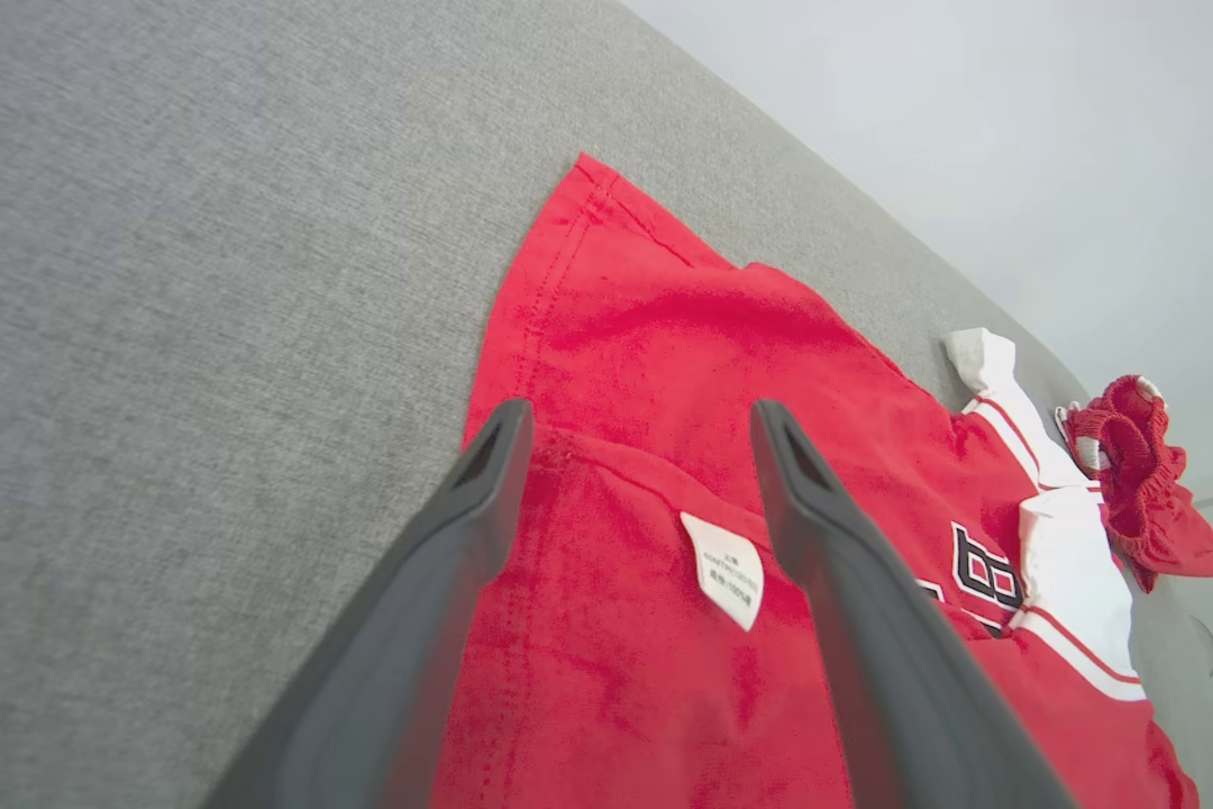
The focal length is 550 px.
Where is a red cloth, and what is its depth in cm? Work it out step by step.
Position in the image: (1158, 529)
Opposite edges: (1103, 396), (1189, 575)
Span in the image = √((1189 - 1103)² + (575 - 396)²) = 199 px
Physical span ≈ 13.9 cm
Distance from the camera = focal length × physical span / span in the image = 550 × 13.9 / 199 = 38.4 cm
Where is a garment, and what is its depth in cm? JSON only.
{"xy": [635, 706], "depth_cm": 13.5}
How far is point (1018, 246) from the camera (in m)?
0.62
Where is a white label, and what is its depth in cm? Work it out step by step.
Position in the image: (729, 563)
Opposite edges: (717, 526), (746, 630)
Span in the image = √((746 - 717)² + (630 - 526)²) = 108 px
Physical span ≈ 2.9 cm
Distance from the camera = focal length × physical span / span in the image = 550 × 2.9 / 108 = 14.8 cm
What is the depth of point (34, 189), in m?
0.11
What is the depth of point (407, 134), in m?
0.17
